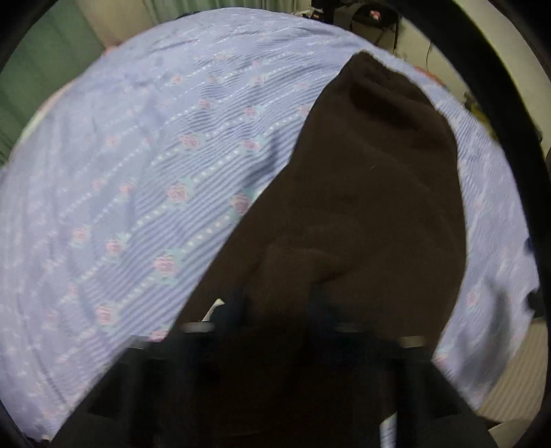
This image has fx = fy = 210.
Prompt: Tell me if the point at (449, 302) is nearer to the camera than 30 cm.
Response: Yes.

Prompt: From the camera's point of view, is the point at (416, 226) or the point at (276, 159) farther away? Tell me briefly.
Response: The point at (276, 159).

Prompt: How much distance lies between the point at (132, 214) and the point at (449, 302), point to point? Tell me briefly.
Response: That's roughly 30.7 cm.

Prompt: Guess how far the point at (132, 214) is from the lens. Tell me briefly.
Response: I'd estimate 18.3 cm.

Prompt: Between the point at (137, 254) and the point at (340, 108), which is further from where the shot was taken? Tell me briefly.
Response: The point at (340, 108).

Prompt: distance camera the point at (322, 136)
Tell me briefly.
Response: Roughly 19.1 cm.

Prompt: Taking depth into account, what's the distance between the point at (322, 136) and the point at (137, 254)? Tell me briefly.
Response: Looks like 21.2 cm.

